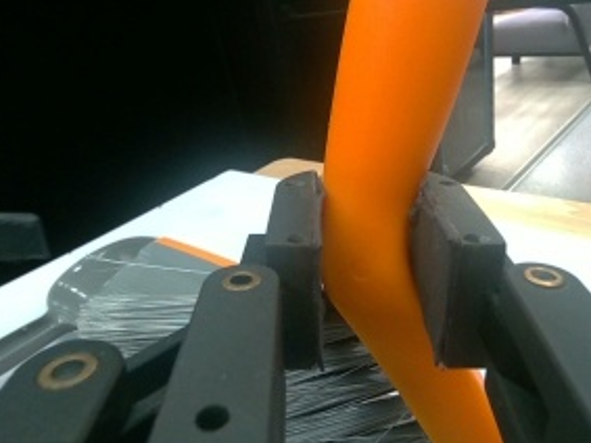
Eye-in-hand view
pixel <178, 216>/the handle at <391, 174> closer to camera - The handle at <391, 174>
further back: the dustpan at <130, 278> or pixel <577, 67> - Pixel <577, 67>
the dustpan at <130, 278> distance from the handle at <391, 174> - 41.8 centimeters
